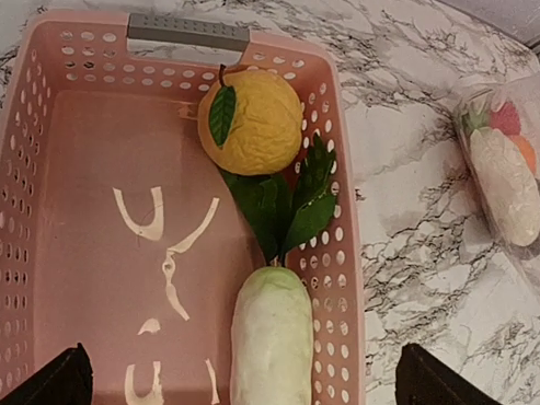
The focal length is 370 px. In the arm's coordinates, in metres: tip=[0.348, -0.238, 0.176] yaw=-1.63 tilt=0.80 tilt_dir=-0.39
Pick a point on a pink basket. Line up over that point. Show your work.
Pink basket: at (99, 161)
Spot straight below the gripper: (170, 326)
Gap right in the image ≈ -0.057 m
Gap up in the image ≈ 0.117 m
Image right, in the arm's axes = (cos(yaw), sin(yaw)) = (cos(-1.63), sin(-1.63)) = (-0.059, -0.998)
Image up, in the arm's axes = (-sin(yaw), cos(yaw)) = (0.998, -0.059)
Move = gap right × image right + gap up × image up = -0.057 × (-0.059, -0.998) + 0.117 × (0.998, -0.059) = (0.120, 0.050) m
Goal = tip + move = (0.348, -0.238) + (0.120, 0.050) = (0.468, -0.188) m
Distance to move = √(0.120² + 0.050²) = 0.130 m
Lined up already (within 0.02 m)? 0.130 ≥ 0.02, so no
